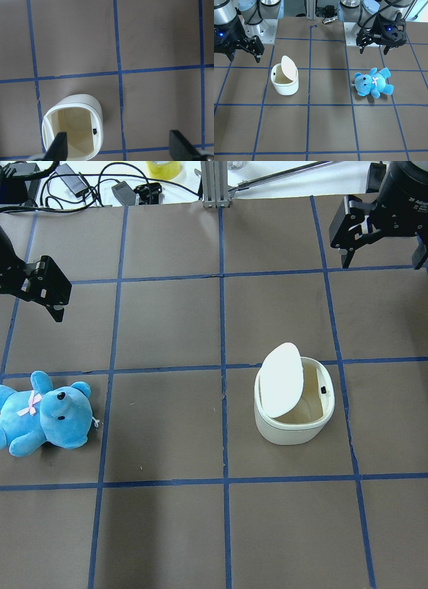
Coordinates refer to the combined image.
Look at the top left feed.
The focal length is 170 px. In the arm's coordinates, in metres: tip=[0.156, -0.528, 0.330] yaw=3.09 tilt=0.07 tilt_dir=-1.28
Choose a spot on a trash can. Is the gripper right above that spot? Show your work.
Trash can: at (75, 106)
Where the gripper would land: (112, 90)
Gap right in the picture ≈ -0.079 m
Gap up in the picture ≈ -0.015 m
Picture right, in the arm's axes = (cos(yaw), sin(yaw)) = (cos(3.09), sin(3.09)) = (-0.999, 0.052)
Picture up, in the arm's axes = (-sin(yaw), cos(yaw)) = (-0.052, -0.999)
Move = gap right × picture right + gap up × picture up = -0.079 × (-0.999, 0.052) + (-0.015) × (-0.052, -0.999) = (0.080, 0.011) m
Goal = tip + move = (0.156, -0.528) + (0.080, 0.011) = (0.236, -0.517) m
Distance to move = √(0.080² + 0.011²) = 0.081 m
Lined up (within 0.02 m)? 0.081 ≥ 0.02, so no
